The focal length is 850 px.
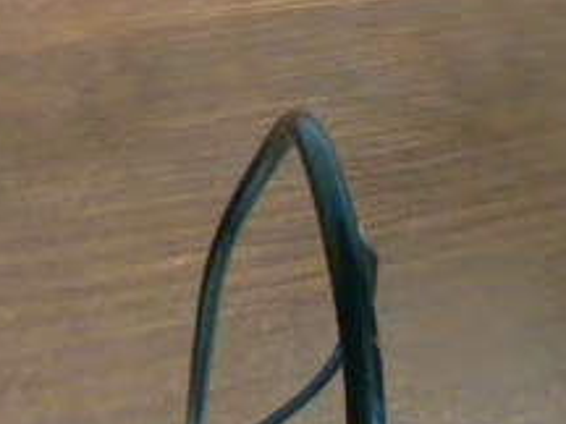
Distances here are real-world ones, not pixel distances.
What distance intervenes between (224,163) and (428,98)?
0.267ft

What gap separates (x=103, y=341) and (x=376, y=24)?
152mm

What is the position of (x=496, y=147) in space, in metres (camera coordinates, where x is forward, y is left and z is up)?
(0.322, -0.083, 0.025)

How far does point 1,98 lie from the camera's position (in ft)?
1.00

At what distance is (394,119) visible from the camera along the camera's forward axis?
12.56 inches

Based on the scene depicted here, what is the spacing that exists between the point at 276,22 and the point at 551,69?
0.360 ft

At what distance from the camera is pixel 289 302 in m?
0.31

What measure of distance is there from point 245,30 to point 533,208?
12.9 cm

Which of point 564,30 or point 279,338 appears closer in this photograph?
point 279,338

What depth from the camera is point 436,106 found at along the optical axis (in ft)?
1.05

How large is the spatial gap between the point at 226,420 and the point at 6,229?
0.328 ft

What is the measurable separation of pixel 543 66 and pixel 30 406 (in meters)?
0.23

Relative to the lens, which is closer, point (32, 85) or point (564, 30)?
point (32, 85)

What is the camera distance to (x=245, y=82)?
0.31 meters

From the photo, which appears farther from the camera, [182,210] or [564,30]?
[564,30]

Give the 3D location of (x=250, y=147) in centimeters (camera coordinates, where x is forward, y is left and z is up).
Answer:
(31.2, 1.1, 2.3)

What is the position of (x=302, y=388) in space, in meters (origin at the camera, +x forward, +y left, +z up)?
(0.306, -0.008, -0.063)

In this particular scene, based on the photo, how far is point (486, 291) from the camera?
317 millimetres

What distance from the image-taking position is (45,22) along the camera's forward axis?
309 millimetres

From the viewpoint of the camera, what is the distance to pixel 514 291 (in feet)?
1.04

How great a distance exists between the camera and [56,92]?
1.008ft
